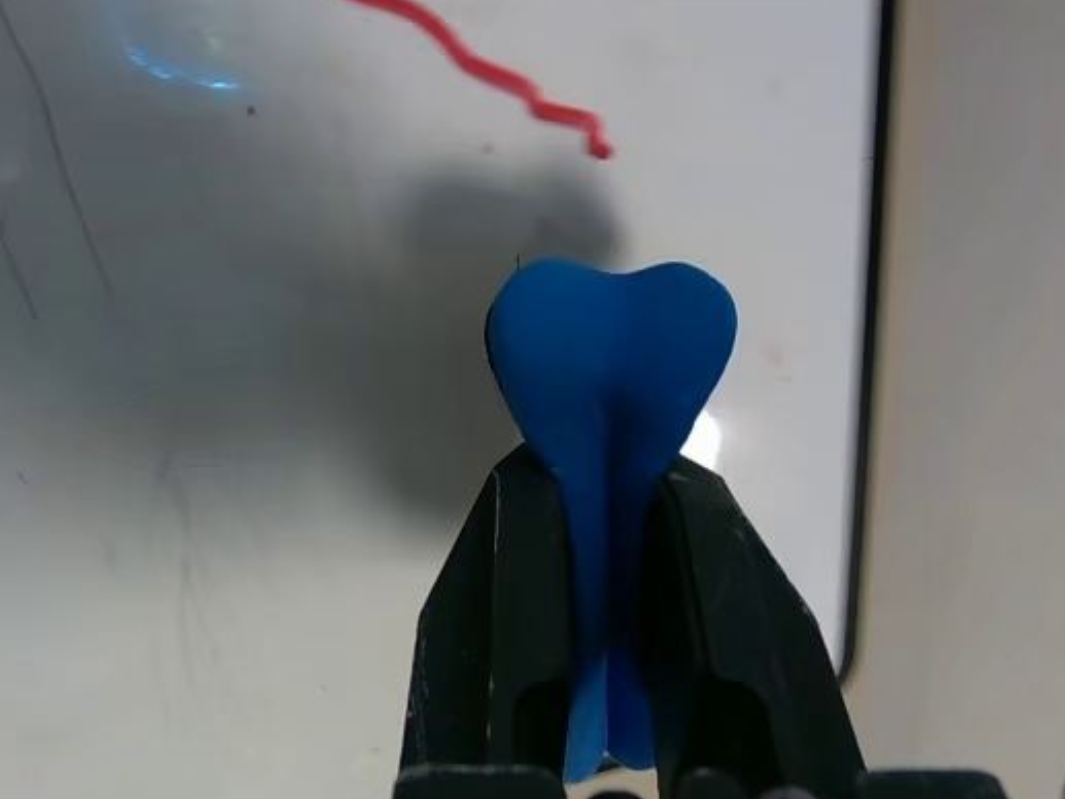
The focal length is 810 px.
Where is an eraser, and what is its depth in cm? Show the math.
Pixel: (610, 367)
Endpoints: (611, 272), (611, 756)
Apparent span = 756 - 272 = 484 px
Physical span ≈ 6.5 cm
Distance = focal length × physical span / apparent span = 810 × 6.5 / 484 = 10.9 cm
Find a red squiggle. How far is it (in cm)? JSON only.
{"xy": [464, 58], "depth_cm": 12.3}
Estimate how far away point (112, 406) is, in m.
0.124
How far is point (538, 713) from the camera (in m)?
0.078
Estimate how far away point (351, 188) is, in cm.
12.4
